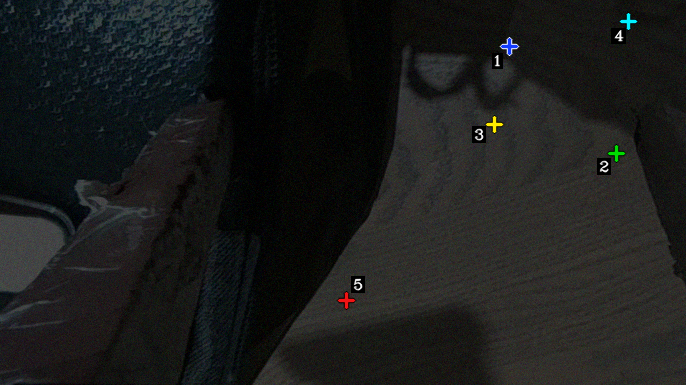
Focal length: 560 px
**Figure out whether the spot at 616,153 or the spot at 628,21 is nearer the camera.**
The spot at 628,21

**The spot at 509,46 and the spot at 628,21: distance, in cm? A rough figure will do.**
5 centimetres

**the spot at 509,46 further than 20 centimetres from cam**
Yes

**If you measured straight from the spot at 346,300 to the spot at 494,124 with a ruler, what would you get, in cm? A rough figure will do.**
15 centimetres

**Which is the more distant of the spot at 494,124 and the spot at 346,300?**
The spot at 346,300

